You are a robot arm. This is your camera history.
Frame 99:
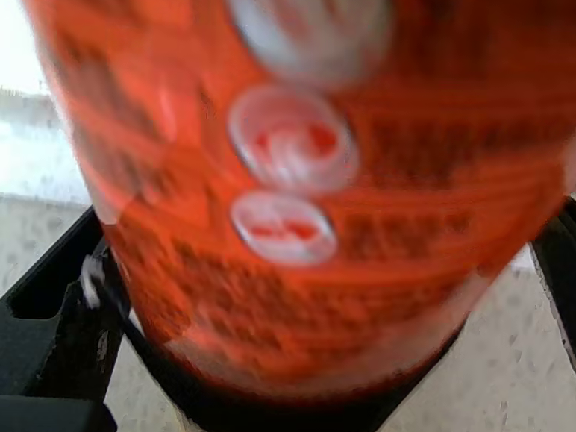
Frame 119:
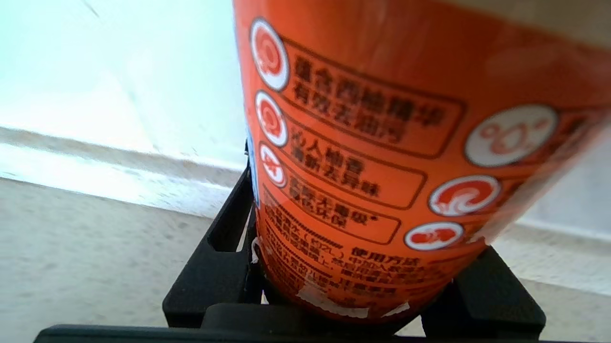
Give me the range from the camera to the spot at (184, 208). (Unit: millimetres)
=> 217 mm
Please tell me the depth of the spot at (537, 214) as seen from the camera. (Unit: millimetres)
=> 193 mm
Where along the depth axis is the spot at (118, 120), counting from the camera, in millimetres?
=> 192 mm
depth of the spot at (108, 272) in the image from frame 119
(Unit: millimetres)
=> 193 mm
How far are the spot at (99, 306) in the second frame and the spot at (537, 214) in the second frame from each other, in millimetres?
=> 272 mm
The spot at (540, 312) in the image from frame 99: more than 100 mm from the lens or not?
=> yes
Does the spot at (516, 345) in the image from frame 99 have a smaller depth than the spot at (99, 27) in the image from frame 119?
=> no
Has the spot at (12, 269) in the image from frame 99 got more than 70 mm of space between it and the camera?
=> yes
